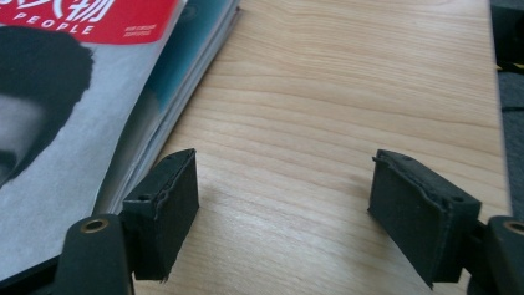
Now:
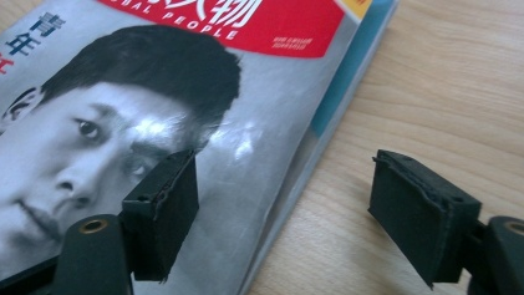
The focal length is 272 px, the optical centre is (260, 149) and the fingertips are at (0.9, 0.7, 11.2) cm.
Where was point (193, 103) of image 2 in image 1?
[43, 101]
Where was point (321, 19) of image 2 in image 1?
[165, 5]
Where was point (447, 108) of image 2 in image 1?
[294, 74]
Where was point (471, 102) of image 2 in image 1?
[315, 66]
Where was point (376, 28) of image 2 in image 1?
[221, 8]
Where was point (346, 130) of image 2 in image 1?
[202, 105]
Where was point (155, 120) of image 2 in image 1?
[0, 123]
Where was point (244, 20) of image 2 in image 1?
[100, 15]
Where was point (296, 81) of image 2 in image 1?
[140, 65]
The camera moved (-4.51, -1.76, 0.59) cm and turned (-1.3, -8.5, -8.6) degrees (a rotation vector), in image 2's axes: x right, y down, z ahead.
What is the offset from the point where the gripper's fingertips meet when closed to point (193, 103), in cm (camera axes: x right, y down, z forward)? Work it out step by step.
In image 1: (43, 101)
Lens distortion: small
Corrected for the turn = (43, 101) rotated by (1.3, 8.5, 8.6) degrees = (110, 73)
Disparity in x = 110 - 193 = -83 px
Pixels from centre = 110 - 260 = -150 px
Depth = (focal length · move right - pixels from centre · move ahead) / disparity = (272 · (-4.51) - (-150) · 0.59) / (-83) = (-1226.72 - (-88.5)) / (-83) = -1138.22 / (-83) = 13.7 cm
Right of the camera = (x - centre x) · depth / focal length = (193 - 260) · 13.7 / 272 = -3.4 cm
Down from the camera = (y - centre y) · depth / focal length = (103 - 149) · 13.7 / 272 = -2.3 cm
From the fingertips = (right, down, depth) - fingertips = (-3.4, -2.3, 13.7) - (0.9, 0.7, 11.2) = (-4.3, -3.0, 2.5) cm
Between the fingers? no
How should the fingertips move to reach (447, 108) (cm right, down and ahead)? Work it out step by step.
In image 1: (294, 74)
Lens distortion: small
Corrected for the turn = (294, 74) rotated by (1.3, 8.5, 8.6) degrees = (348, 74)
Disparity in x = 348 - 447 = -99 px
Pixels from centre = 348 - 260 = 88 px
Depth = (focal length · move right - pixels from centre · move ahead) / disparity = (272 · (-4.51) - 88 · 0.59) / (-99) = (-1226.72 - 51.92) / (-99) = -1278.64 / (-99) = 12.9 cm
Right of the camera = (x - centre x) · depth / focal length = (447 - 260) · 12.9 / 272 = 8.9 cm
Down from the camera = (y - centre y) · depth / focal length = (108 - 149) · 12.9 / 272 = -1.9 cm
From the fingertips = (right, down, depth) - fingertips = (8.9, -1.9, 12.9) - (0.9, 0.7, 11.2) = (8.0, -2.6, 1.7) cm
Between the fingers? no
